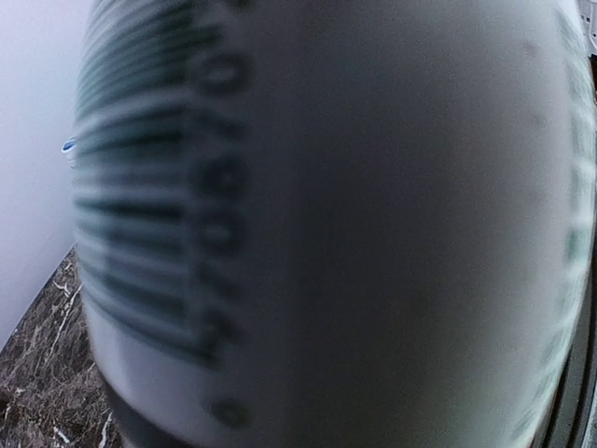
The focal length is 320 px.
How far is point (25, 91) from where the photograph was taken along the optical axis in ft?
1.185

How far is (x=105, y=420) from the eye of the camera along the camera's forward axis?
28.5 centimetres

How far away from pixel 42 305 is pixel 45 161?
0.809 ft

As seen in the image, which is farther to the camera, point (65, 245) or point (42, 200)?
point (65, 245)

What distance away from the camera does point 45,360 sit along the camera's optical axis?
352 mm

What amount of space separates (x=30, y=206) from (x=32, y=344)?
233 mm

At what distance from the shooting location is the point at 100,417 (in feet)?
0.943

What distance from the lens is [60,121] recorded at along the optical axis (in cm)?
43.3

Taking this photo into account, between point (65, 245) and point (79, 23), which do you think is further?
point (65, 245)

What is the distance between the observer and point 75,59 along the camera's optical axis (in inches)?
16.36

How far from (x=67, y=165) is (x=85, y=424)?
42.3cm

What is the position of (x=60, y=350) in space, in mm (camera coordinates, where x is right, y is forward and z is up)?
(-338, 359, -183)

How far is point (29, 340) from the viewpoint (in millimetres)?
382

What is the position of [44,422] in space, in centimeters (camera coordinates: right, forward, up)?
(-33.9, 28.9, -27.1)

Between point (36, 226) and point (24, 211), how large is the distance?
37 millimetres

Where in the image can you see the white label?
[373, 233]

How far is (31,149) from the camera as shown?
0.402m
